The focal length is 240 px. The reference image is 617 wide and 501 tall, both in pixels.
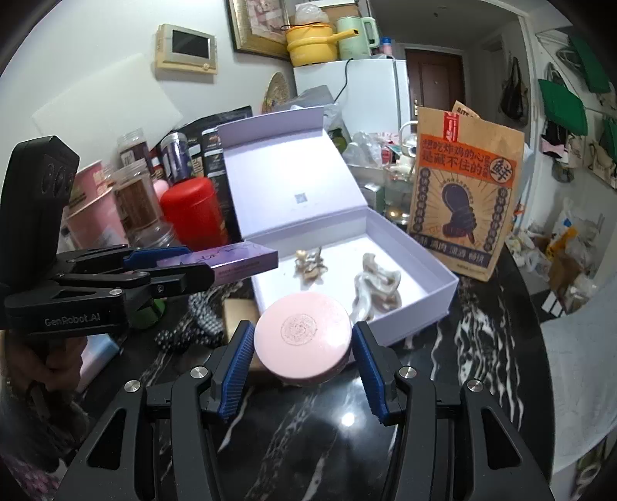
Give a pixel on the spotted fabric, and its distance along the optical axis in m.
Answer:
(204, 320), 0.281 m

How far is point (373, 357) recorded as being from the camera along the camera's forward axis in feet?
0.285

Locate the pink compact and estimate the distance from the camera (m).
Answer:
(303, 339), 0.109 m

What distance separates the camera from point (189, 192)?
1.107 ft

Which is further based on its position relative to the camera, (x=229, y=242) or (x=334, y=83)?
(x=334, y=83)

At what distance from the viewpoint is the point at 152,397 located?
0.063 m

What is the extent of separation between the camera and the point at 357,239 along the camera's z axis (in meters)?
0.421

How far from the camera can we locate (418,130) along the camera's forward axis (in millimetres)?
245

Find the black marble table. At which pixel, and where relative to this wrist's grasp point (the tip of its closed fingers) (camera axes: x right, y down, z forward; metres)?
(481, 365), offset (0.203, 0.081, 0.067)

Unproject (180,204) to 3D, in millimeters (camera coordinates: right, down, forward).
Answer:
(-197, -94, 335)

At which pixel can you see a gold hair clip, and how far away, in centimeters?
[310, 264], 34.3 centimeters

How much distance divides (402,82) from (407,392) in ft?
3.645

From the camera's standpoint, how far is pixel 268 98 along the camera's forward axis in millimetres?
572

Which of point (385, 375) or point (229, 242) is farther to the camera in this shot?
point (229, 242)

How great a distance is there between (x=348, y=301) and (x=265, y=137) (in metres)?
0.369

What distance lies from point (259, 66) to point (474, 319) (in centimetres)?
110.0

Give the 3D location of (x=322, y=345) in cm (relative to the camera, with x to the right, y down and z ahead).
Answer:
(0.8, 3.8, 10.6)

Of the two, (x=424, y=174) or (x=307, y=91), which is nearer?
(x=424, y=174)

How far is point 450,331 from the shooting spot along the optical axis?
0.801ft

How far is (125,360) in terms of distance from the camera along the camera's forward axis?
261 millimetres

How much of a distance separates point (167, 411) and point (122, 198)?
348 mm
